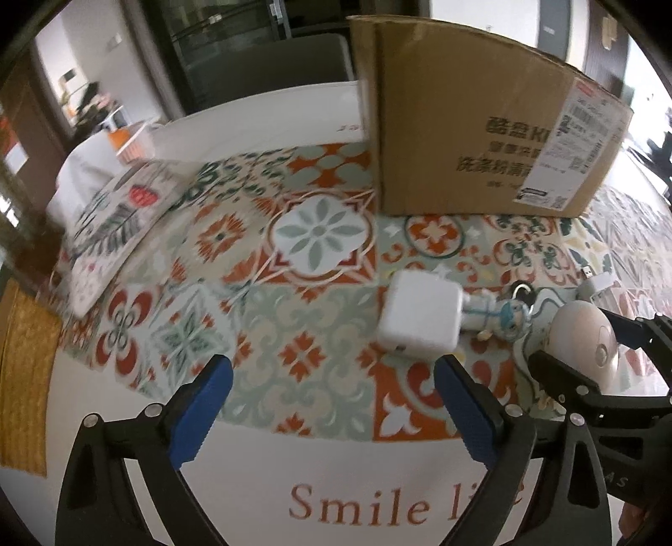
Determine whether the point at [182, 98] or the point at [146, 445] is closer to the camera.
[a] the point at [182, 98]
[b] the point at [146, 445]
[b]
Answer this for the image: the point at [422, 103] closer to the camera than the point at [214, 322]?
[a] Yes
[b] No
[a]
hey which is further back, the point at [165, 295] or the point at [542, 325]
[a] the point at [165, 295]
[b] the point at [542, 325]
[a]
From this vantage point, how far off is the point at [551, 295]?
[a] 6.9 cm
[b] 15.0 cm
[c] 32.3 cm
[b]
